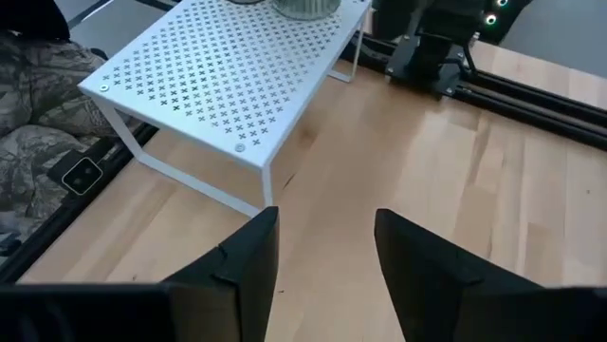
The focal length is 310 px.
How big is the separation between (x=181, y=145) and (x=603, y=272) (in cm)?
60.8

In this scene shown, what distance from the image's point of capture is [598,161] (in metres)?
0.486

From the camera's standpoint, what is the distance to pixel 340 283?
38.0 centimetres

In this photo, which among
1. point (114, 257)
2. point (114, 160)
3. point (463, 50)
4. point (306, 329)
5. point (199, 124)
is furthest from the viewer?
point (463, 50)

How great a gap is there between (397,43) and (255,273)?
613 millimetres

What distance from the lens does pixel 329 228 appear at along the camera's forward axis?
0.416 meters

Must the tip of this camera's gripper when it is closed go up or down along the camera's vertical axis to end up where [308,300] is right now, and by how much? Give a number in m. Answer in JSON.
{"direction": "down", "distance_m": 0.138}

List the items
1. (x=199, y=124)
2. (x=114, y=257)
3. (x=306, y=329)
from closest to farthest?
(x=199, y=124) < (x=306, y=329) < (x=114, y=257)

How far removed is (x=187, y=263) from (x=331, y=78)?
0.392 metres

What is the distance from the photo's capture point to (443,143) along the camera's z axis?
49.5 centimetres

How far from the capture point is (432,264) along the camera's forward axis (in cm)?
6.9

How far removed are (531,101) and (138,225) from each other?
2.176 ft

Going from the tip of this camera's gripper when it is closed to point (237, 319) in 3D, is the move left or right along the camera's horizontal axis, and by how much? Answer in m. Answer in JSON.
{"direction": "left", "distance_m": 0.023}

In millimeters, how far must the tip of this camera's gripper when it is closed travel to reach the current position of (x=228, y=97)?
254

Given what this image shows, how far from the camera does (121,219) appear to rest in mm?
413

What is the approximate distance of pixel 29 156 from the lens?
1.781 feet

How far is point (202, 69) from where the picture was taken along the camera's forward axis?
0.347m

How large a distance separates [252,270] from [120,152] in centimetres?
46.9

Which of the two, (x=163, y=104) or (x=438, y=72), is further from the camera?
(x=438, y=72)

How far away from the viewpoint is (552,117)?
0.515 m

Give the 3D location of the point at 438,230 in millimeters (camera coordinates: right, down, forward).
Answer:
(187, 83, 419)

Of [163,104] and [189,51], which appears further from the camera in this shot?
[189,51]

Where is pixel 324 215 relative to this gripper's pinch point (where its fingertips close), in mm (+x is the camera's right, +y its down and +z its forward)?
(21, 44, 317)

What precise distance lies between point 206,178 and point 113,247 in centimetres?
14.7

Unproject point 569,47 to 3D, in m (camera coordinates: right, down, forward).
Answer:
(1.383, -0.628, 1.575)

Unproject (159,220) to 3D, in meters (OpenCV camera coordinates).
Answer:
(-0.192, 0.069, 0.415)

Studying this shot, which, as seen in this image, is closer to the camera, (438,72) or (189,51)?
(189,51)
